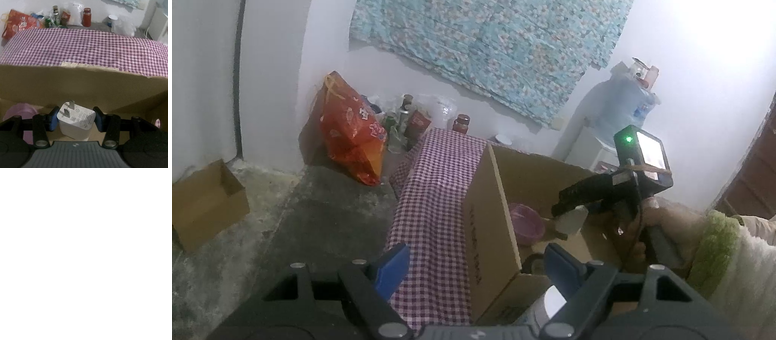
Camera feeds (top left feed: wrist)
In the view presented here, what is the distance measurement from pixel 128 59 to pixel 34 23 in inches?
34.68

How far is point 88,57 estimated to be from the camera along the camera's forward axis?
9.27 inches

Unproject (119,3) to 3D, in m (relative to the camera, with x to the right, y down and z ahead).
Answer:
(0.354, -0.783, 0.911)

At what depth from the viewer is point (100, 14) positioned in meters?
1.041

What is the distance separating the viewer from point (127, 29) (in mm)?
1045

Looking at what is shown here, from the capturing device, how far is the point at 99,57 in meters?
0.237

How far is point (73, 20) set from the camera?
1.060m

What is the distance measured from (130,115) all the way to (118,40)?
0.624 feet

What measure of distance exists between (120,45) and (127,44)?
2.2 cm

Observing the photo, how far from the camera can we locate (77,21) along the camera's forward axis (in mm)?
1065

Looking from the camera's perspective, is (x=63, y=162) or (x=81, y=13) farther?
(x=81, y=13)

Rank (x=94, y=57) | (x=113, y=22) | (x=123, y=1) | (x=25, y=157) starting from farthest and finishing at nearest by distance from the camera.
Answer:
(x=113, y=22), (x=123, y=1), (x=94, y=57), (x=25, y=157)

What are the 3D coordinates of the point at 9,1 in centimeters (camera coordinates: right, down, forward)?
(-64.8, -74.8, 69.3)

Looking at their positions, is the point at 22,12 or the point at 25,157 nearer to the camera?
the point at 25,157

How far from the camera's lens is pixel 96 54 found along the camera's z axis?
24.1cm

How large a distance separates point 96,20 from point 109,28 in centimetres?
16.1

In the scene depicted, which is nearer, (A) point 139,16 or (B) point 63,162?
(B) point 63,162

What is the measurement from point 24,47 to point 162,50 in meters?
0.374

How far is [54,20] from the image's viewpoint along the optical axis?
1011 mm

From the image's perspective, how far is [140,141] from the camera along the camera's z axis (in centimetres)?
5.7

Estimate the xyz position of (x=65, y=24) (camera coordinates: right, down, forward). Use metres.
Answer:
(-0.182, -0.604, 1.057)

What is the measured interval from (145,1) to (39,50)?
1210 millimetres

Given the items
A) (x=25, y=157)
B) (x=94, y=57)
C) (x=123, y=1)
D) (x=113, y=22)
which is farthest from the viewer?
(x=113, y=22)
